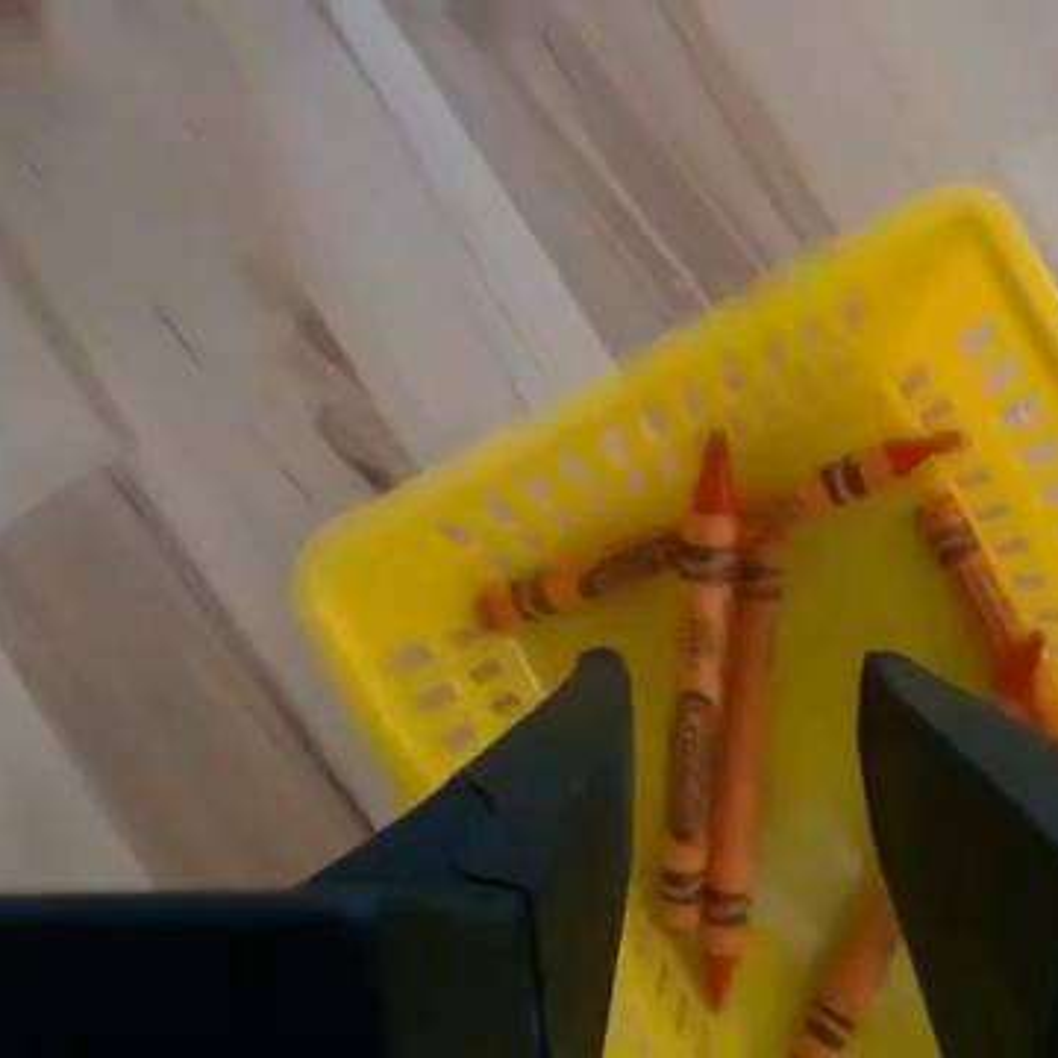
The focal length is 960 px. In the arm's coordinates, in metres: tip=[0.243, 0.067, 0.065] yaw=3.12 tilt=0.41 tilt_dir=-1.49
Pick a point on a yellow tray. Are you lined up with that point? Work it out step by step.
Yellow tray: at (418, 633)
Going straight down, the gripper lands at: (743, 644)
Gap right in the picture ≈ -0.052 m
Gap up in the picture ≈ 0.003 m
Picture right, in the arm's axes = (cos(yaw), sin(yaw)) = (cos(3.12), sin(3.12)) = (-1.000, 0.022)
Picture up, in the arm's axes = (-sin(yaw), cos(yaw)) = (-0.022, -1.000)
Move = gap right · picture right + gap up · picture up = -0.052 · (-1.000, 0.022) + 0.003 · (-0.022, -1.000) = (0.052, -0.004) m
New position = tip + move = (0.243, 0.067) + (0.052, -0.004) = (0.295, 0.063) m
Distance to move = √(0.052² + (-0.004)²) = 0.052 m
Lined up (within 0.02 m)? 0.052 ≥ 0.02, so no
